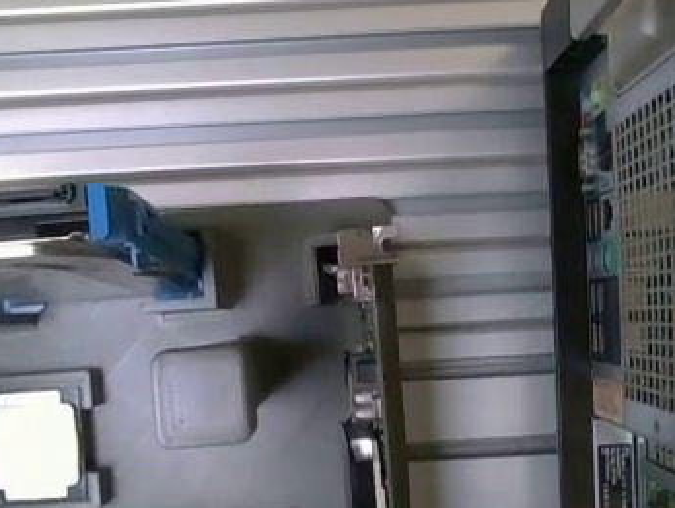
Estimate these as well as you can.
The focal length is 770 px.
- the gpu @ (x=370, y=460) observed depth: 29 centimetres
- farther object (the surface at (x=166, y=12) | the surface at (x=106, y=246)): the surface at (x=166, y=12)
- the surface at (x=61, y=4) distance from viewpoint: 38 centimetres
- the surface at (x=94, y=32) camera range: 38 centimetres
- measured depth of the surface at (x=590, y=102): 34 centimetres
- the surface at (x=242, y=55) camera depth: 38 centimetres
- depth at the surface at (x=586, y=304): 35 centimetres
